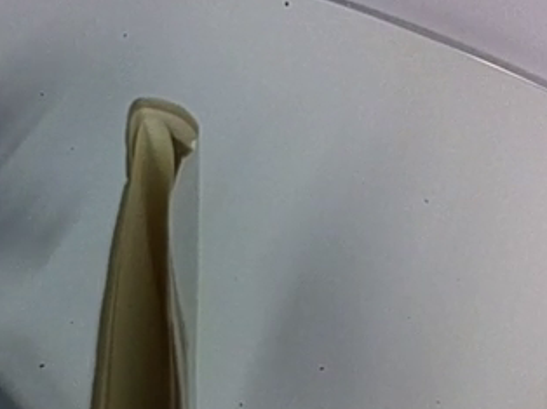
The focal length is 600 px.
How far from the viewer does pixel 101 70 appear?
473mm

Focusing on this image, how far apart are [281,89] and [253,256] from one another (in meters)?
0.147

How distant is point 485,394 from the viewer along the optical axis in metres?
0.346

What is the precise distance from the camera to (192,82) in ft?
1.529

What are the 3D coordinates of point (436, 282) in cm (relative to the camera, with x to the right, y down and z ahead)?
(10.8, 5.0, 38.4)

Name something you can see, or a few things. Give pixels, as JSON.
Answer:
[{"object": "cream letter", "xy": [145, 371]}]

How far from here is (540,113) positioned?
46.5 cm

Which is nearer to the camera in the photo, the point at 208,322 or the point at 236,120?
the point at 208,322

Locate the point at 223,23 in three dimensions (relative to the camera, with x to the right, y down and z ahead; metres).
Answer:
(-0.040, -0.157, 0.504)

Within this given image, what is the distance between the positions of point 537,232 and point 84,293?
1.044 ft

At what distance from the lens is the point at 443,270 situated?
389mm

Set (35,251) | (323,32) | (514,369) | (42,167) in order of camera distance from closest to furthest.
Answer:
(514,369) → (35,251) → (42,167) → (323,32)

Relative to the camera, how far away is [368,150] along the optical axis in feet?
1.433

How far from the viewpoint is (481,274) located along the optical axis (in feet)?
1.274

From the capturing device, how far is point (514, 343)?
364 millimetres

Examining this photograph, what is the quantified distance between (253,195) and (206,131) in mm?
66

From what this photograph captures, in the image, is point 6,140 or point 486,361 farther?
point 6,140

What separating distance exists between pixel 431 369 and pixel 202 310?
147mm
